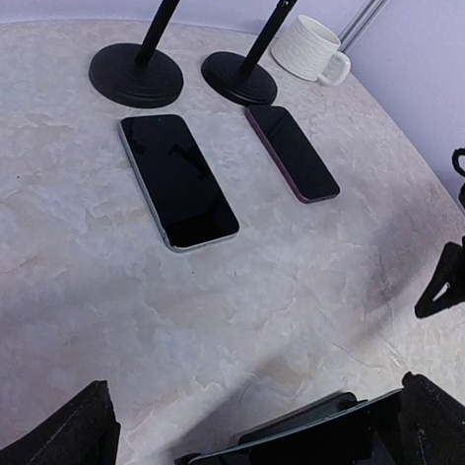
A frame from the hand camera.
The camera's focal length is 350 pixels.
In its own frame, the gripper should go toward the stand at [237, 78] by 1.9 cm to the left and 7.6 cm up.
The gap between the jaw tips and the phone at [194, 216] is about 21.1 cm.
Along the camera's viewing axis, the stand at [237, 78] is 43.3 cm out.
